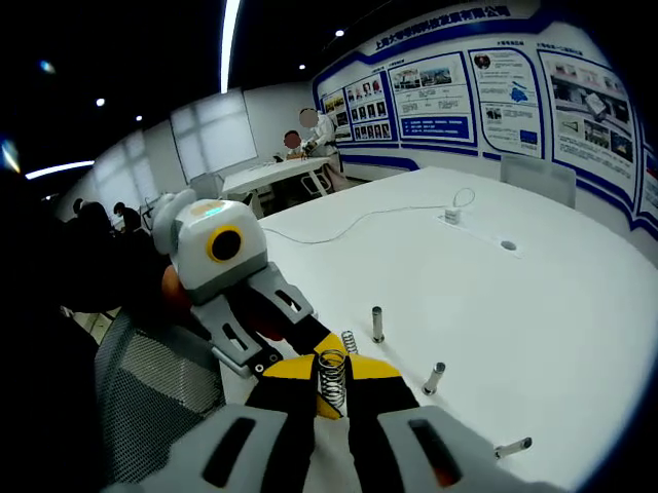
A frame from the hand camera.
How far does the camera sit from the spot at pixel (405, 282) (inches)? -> 13.9 in
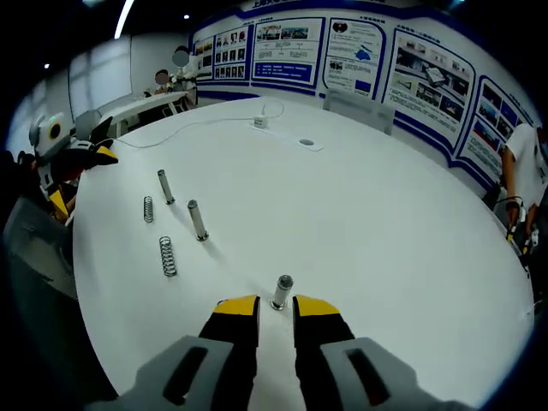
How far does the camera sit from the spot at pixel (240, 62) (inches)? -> 88.1 in
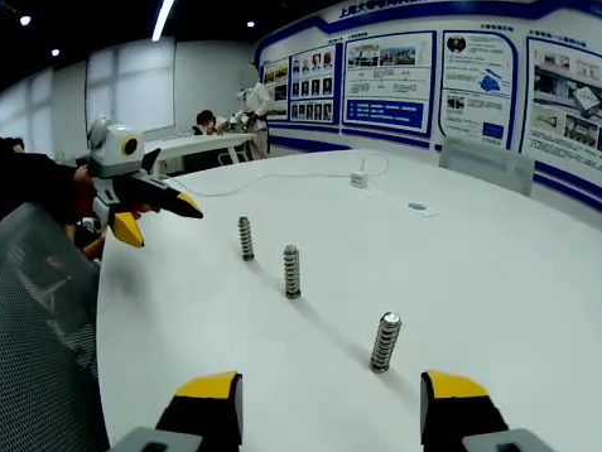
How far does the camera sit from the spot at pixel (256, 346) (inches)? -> 8.4 in
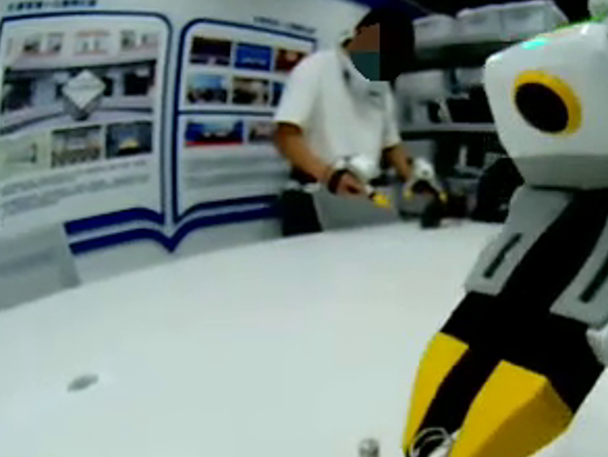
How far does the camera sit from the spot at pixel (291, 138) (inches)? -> 58.1 in
